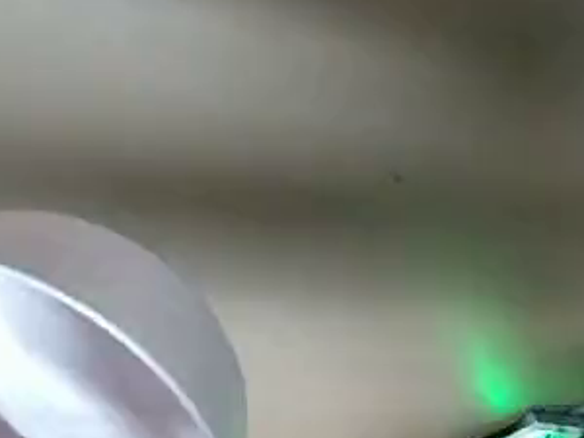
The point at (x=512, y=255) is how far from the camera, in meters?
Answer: approx. 0.597m
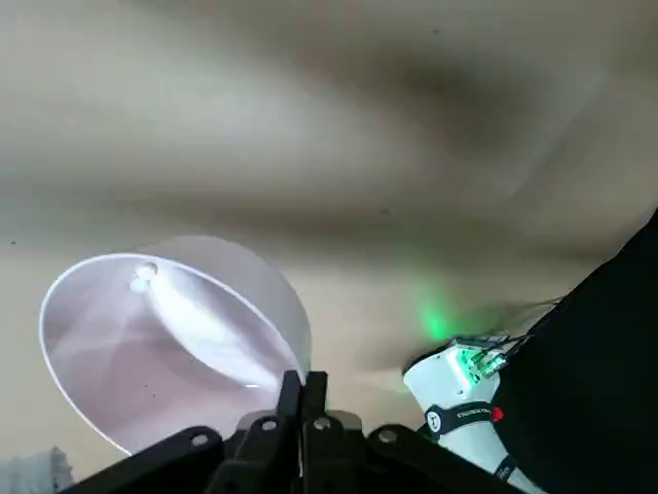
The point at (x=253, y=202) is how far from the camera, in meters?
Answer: approx. 0.433m
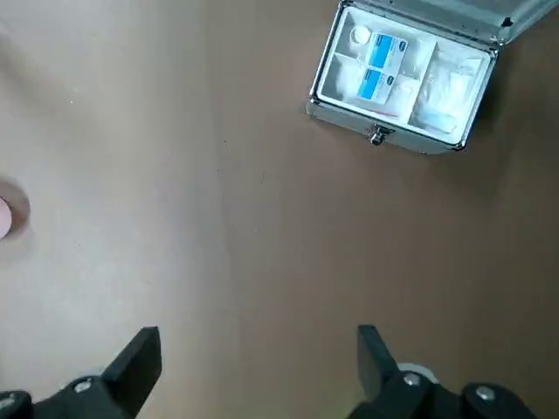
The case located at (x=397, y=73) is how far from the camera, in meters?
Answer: approx. 0.503m
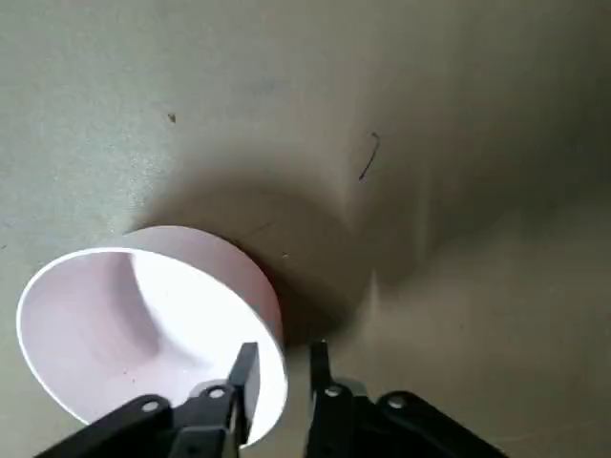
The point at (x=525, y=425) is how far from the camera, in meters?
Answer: approx. 0.211m
